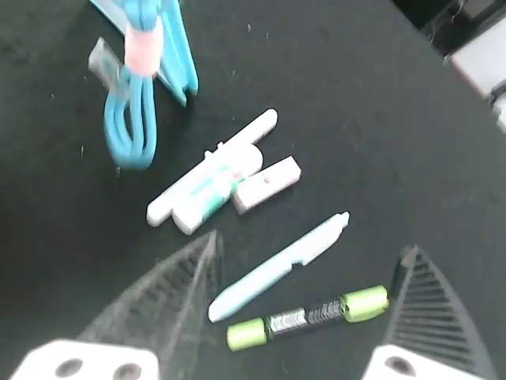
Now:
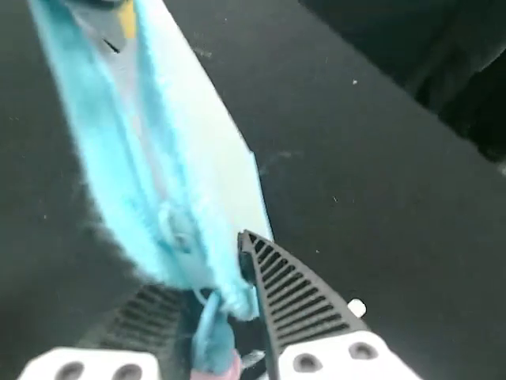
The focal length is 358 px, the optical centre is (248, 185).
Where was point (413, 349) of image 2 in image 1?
[320, 140]
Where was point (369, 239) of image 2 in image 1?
[280, 56]
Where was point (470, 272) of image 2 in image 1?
[366, 79]
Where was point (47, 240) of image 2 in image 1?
out of view
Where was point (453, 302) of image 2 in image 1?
[352, 103]
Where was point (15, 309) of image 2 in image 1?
out of view
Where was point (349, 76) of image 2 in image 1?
out of view
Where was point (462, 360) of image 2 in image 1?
[359, 146]
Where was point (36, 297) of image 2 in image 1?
out of view
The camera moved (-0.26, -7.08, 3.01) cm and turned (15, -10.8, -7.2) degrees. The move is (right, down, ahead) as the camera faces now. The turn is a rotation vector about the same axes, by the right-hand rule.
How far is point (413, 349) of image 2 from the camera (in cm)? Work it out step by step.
Match in image 1: (320, 140)
Lens distortion: small
Without the rotation = (320, 140) rotated by (-15, 10.8, 7.2) degrees = (394, 249)
Disparity in y = 249 − 349 = -100 px
Pixels from centre = 249 − 185 = 64 px
Depth = (focal length × move down − pixels from centre × move ahead) ÷ disparity = (358 × (-7.08) − 64 × 3.01) ÷ (-100) = (-2534.64 − 192.64) ÷ (-100) = -2727.28 ÷ (-100) = 27.3 cm
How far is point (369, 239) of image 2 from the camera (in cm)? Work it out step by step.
Match in image 1: (280, 56)
Lens distortion: small
Without the rotation = (280, 56) rotated by (-15, 10.8, 7.2) degrees = (357, 161)
Disparity in y = 161 − 239 = -78 px
Pixels from centre = 161 − 185 = -24 px
Depth = (focal length × move down − pixels from centre × move ahead) ÷ disparity = (358 × (-7.08) − (-24) × 3.01) ÷ (-78) = (-2534.64 − (-72.24)) ÷ (-78) = -2462.4 ÷ (-78) = 31.6 cm
